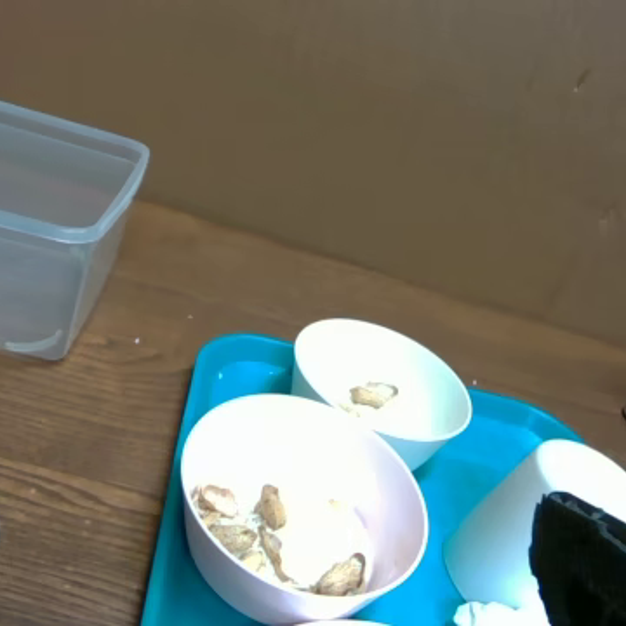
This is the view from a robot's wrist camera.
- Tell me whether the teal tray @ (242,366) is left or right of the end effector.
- left
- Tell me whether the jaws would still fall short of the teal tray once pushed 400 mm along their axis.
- no
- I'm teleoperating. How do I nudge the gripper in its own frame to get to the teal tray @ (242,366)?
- left: 17 mm, then down: 139 mm, then forward: 276 mm
